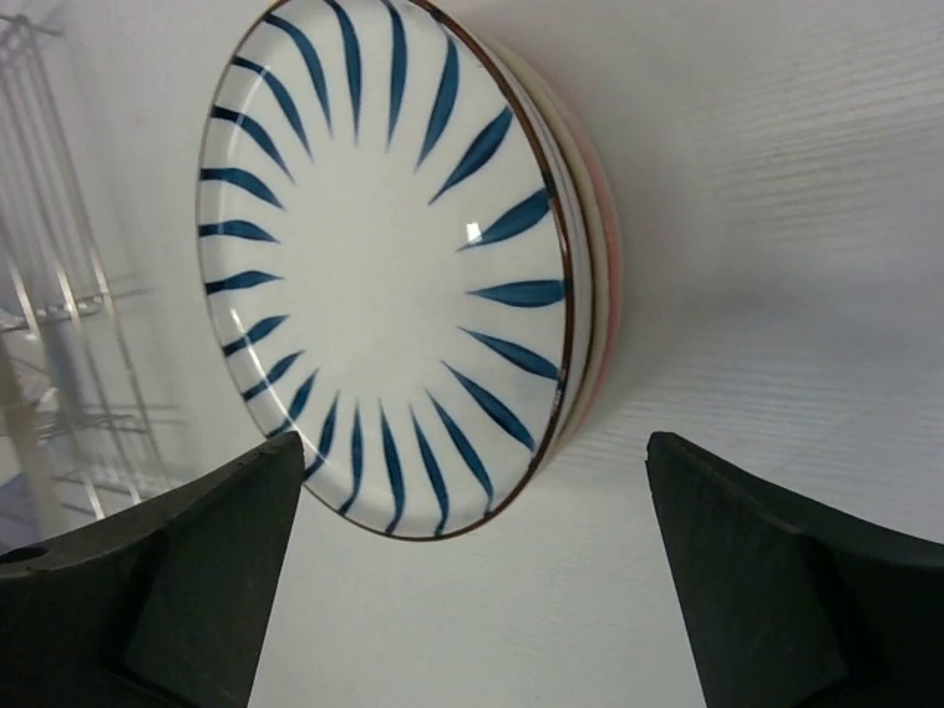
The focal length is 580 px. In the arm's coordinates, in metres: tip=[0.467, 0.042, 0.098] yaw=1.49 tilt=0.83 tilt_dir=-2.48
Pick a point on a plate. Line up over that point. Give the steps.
Plate: pixel (398, 294)
Going straight down, the gripper lands at: (541, 409)
Gap right in the picture ≈ -0.060 m
Gap up in the picture ≈ 0.030 m
Picture right, in the arm's axes = (cos(yaw), sin(yaw)) = (cos(1.49), sin(1.49)) = (0.081, 0.997)
Picture up, in the arm's axes = (-sin(yaw), cos(yaw)) = (-0.997, 0.081)
Move = gap right · picture right + gap up · picture up = -0.060 · (0.081, 0.997) + 0.030 · (-0.997, 0.081) = (-0.035, -0.057) m
New position = tip + move = (0.467, 0.042) + (-0.035, -0.057) = (0.432, -0.015) m
Length of the move = √((-0.035)² + (-0.057)²) = 0.067 m
Already lined up (within 0.02 m)? 0.067 ≥ 0.02, so no
